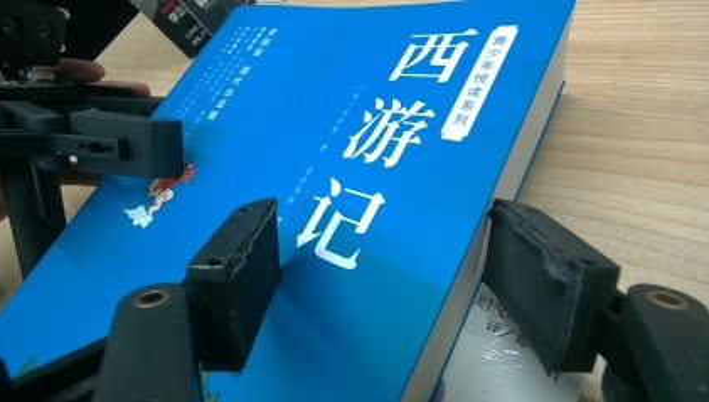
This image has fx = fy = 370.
Estimate depth: the cover at 376,169. Report lengths in m. Round it. Leave out the unit.
0.10
Distance between the cover at 376,169 and the thin white booklet at 492,337 please
Report lengths in m. Round it. Leave out the unit.
0.06
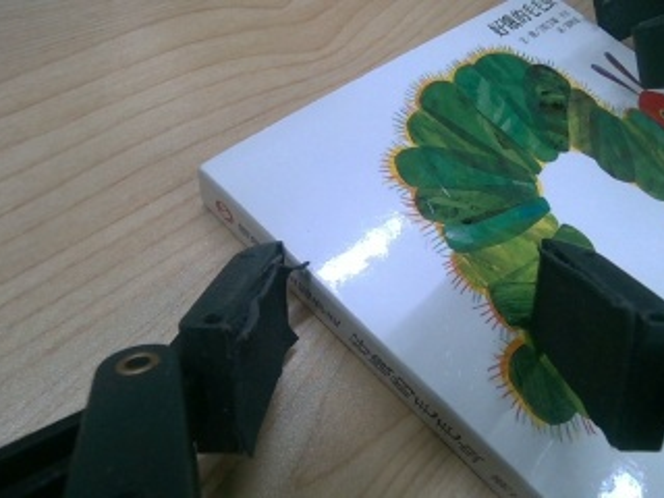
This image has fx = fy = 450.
Estimate depth: the caterpillar book at 505,196. Report lengths in m. Round it. Leave out the unit.
0.12
Distance between the caterpillar book at 505,196 and the surface at 609,137 please
Report lengths in m. Round it. Leave out the unit.
0.06
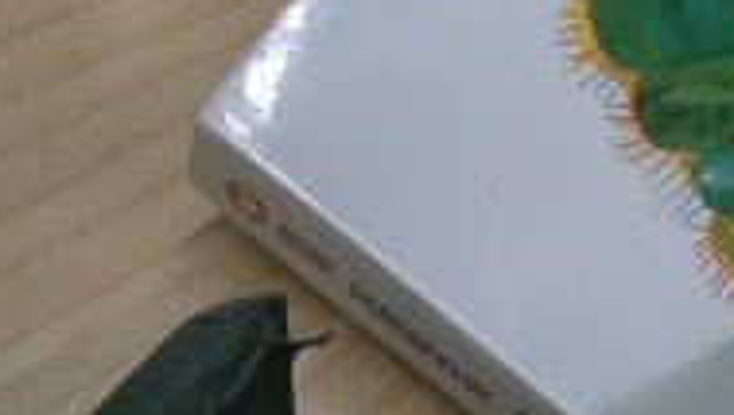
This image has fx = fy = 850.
Estimate depth: the caterpillar book at 541,126. Report lengths in m. Round it. Leave out the unit.
0.10
Distance between the surface at 122,347 and the surface at 623,413 please
Report lengths in m. Round it. Leave out the unit.
0.07
